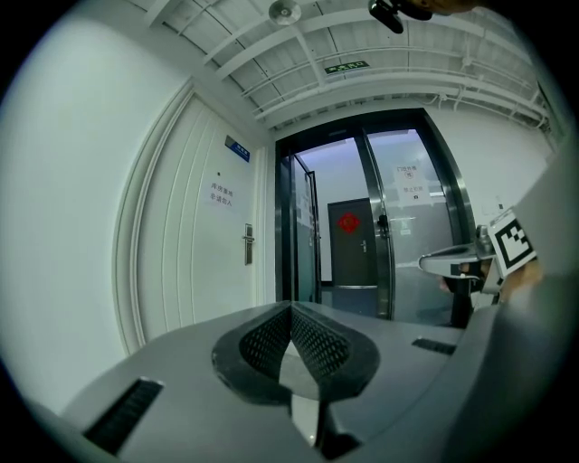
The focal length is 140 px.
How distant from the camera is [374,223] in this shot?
40.42 inches

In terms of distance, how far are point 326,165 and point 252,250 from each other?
385.2cm

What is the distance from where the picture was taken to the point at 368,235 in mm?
3201

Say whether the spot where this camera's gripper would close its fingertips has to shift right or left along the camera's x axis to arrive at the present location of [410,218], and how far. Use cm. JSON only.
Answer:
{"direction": "right", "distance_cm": 97.6}

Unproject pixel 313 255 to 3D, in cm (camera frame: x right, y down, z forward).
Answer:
(34.7, 32.2, 187.9)

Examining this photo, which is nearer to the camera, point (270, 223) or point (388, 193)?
point (388, 193)

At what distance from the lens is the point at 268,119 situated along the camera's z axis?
1.332 metres

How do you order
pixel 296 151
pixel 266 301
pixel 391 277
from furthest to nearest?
pixel 296 151, pixel 266 301, pixel 391 277

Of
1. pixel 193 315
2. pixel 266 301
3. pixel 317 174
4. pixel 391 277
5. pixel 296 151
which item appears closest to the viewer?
pixel 193 315

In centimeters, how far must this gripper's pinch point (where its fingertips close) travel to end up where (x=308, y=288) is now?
162.3

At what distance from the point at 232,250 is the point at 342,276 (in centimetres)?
317.5

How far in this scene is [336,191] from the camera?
3.661m

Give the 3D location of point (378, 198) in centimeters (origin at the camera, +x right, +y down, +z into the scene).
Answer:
(76.3, -29.1, 101.9)

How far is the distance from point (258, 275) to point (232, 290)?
0.258 m

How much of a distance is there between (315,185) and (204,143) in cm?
164.1

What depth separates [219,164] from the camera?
0.838m

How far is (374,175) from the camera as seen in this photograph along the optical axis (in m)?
1.052

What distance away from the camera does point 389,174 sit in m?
0.989

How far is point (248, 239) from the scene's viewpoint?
1047mm

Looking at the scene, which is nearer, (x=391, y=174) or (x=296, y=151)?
(x=391, y=174)

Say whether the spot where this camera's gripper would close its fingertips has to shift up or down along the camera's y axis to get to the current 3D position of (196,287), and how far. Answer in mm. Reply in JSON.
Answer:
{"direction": "down", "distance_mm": 247}

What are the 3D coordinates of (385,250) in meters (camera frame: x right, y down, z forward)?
(0.780, 0.140, 0.958)

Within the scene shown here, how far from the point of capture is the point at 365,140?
109.3cm

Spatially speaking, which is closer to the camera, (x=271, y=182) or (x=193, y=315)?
(x=193, y=315)

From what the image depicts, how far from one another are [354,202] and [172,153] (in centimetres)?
380.0

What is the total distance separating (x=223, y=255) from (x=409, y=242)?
138.1cm

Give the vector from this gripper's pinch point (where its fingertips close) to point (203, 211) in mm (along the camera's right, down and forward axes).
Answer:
(-515, -181, 616)
